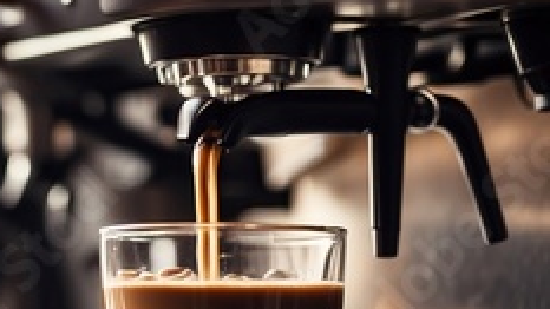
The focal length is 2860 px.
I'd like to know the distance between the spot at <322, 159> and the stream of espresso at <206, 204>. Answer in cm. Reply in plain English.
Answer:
A straight line from the spot at <322, 159> to the stream of espresso at <206, 204> would be 18.1 cm long.
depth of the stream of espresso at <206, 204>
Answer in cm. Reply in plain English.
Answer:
The stream of espresso at <206, 204> sits 90.0 cm from the camera.
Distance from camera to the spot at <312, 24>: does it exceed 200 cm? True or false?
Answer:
False.
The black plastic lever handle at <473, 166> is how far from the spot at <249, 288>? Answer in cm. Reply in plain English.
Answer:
The straight-line distance between the spot at <249, 288> and the black plastic lever handle at <473, 166> is 10.3 cm.
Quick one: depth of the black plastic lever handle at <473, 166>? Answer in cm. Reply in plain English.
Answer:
Looking through the camera, the black plastic lever handle at <473, 166> is about 92.3 cm away.
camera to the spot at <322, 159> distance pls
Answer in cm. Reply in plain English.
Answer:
The picture puts the spot at <322, 159> at a depth of 107.1 cm.
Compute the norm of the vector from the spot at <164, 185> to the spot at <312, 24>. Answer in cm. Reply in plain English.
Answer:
A string stretched from the spot at <164, 185> to the spot at <312, 24> would measure 23.6 cm.
